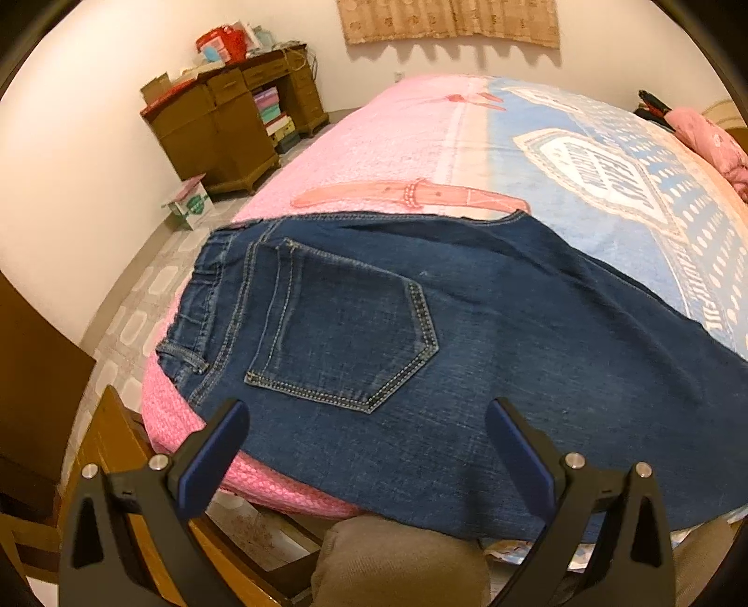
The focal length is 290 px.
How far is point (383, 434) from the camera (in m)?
0.168
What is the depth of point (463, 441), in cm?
15.5
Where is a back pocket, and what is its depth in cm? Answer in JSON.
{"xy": [349, 329], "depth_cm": 19.8}
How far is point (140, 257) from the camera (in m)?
1.208
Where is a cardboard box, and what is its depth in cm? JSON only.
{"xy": [190, 203], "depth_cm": 124.8}
